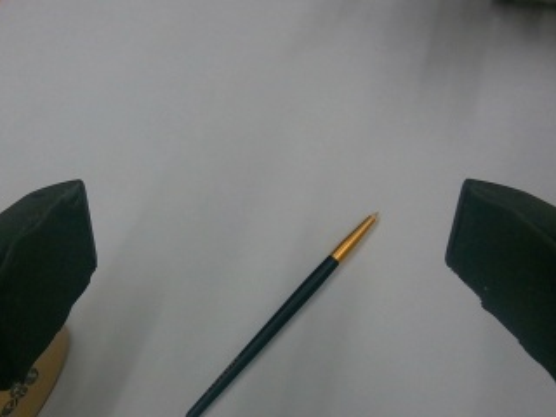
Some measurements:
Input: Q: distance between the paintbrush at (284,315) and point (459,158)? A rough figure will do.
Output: 6 in.
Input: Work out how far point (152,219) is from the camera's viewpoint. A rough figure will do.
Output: 9 in.
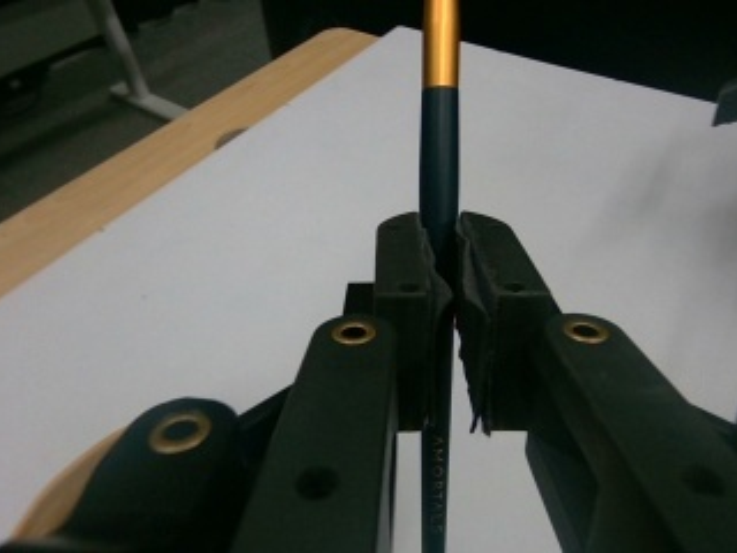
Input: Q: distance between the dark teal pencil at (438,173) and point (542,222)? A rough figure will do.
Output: 11 in.
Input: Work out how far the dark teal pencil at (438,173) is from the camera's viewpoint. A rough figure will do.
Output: 4 in.
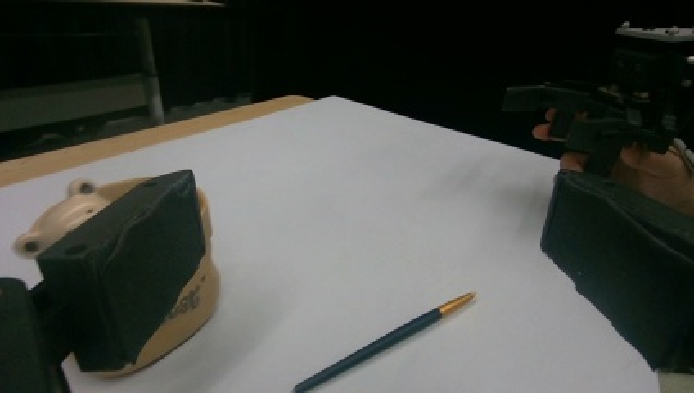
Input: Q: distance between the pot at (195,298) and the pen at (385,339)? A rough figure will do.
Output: 5 in.
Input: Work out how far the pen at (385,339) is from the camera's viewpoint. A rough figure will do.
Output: 9 in.
